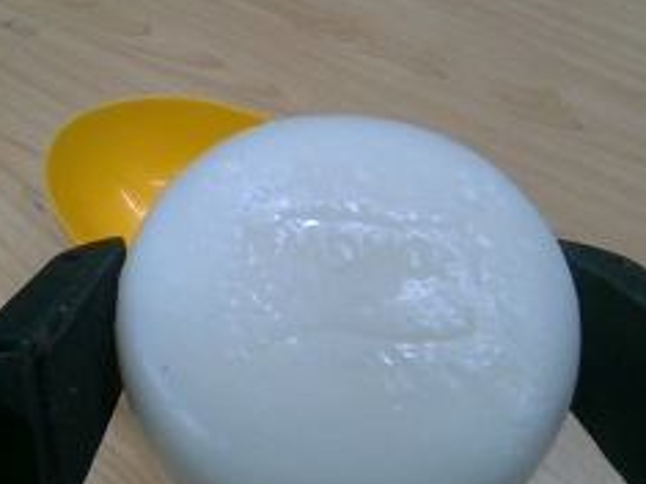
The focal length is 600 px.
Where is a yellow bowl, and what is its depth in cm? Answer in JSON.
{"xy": [130, 141], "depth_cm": 20.9}
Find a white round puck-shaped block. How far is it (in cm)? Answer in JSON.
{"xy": [347, 331], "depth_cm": 7.6}
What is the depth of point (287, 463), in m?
0.07
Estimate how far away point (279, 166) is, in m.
0.09
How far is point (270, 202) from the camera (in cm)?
8.3
